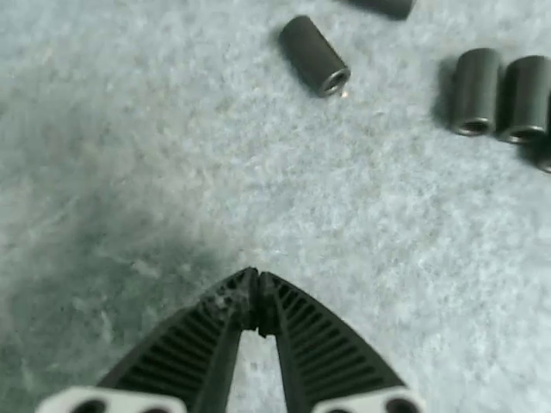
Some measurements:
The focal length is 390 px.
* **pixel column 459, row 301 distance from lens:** 16.3cm
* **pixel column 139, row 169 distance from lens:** 17.9cm
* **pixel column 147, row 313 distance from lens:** 16.7cm
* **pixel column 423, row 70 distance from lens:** 18.0cm
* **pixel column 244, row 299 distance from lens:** 10.9cm
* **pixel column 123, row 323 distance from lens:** 16.6cm
